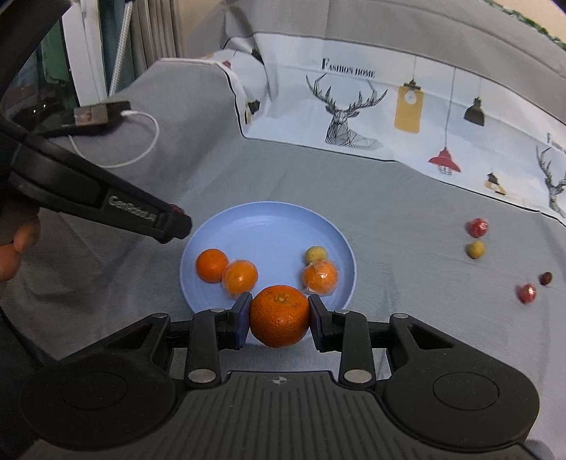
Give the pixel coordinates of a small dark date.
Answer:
(546, 279)

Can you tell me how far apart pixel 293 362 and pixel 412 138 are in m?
0.529

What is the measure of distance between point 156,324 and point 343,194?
15.12 inches

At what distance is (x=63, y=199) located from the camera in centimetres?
8.2

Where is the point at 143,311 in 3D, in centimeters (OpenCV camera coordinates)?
(-16.2, 8.7, 27.5)

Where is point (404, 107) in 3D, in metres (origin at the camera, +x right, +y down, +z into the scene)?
(0.285, -0.301, 0.513)

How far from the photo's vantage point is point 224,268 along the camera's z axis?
28.7 centimetres

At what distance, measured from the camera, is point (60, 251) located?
0.717 feet

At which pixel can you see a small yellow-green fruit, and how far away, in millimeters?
(316,254), 309 millimeters

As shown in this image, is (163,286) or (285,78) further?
(285,78)

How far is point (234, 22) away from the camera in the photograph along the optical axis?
1.766 feet

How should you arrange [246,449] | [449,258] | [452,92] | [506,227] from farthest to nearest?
1. [452,92]
2. [506,227]
3. [449,258]
4. [246,449]

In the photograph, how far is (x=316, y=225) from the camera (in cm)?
34.8

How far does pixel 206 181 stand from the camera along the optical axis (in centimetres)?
44.2

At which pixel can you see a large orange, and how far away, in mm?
(279, 315), 120 mm

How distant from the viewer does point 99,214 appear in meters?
0.103

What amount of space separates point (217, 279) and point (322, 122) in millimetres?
445

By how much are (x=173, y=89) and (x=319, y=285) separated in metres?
0.376

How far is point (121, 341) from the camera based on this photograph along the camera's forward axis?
0.071 meters

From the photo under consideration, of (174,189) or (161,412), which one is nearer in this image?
(161,412)
